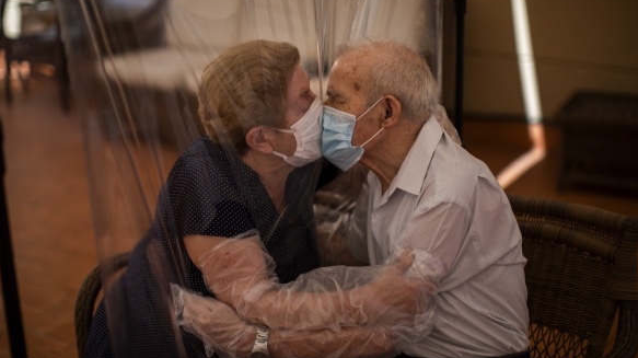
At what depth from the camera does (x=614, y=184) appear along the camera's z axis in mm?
3874

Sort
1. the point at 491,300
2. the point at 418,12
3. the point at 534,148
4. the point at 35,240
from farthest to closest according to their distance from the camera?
the point at 534,148 > the point at 35,240 > the point at 418,12 > the point at 491,300

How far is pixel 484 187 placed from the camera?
5.26 ft

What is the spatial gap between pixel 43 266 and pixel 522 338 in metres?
2.36

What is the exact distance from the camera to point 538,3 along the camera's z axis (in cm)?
447

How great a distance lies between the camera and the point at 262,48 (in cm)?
153

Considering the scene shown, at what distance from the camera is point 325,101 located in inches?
64.9

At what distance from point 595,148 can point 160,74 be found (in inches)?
123

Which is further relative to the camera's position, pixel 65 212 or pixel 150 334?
pixel 65 212

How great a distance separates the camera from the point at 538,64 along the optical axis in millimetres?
4623

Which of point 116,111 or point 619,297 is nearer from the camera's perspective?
point 116,111

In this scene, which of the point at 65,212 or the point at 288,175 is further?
the point at 65,212

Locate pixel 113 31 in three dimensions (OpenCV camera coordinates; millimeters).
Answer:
(-341, -245, 1285)

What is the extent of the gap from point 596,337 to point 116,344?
3.41 ft

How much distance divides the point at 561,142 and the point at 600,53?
2.34ft

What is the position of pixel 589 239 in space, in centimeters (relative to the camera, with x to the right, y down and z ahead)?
(61, 14, 175)

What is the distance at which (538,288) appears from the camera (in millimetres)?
1867

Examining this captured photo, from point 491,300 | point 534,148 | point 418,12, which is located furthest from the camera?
point 534,148

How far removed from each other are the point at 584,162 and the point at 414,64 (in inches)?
105

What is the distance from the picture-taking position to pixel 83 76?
128cm

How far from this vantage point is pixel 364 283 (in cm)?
150

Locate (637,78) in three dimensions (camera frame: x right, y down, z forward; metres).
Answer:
(1.80, -0.57, 4.38)

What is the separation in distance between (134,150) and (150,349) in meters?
0.41
